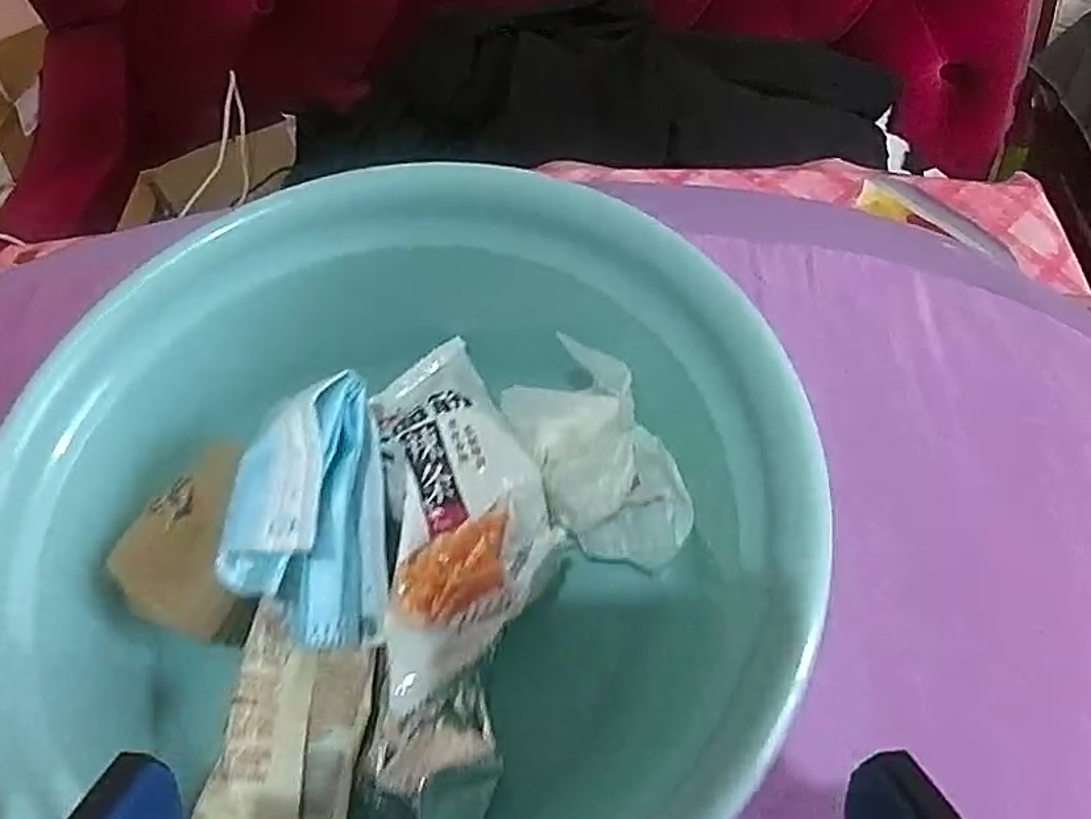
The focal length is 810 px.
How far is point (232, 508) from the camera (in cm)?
24.1
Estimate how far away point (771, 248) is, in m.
0.353
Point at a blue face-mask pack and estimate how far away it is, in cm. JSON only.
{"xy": [303, 541], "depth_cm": 23.1}
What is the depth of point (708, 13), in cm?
75.7
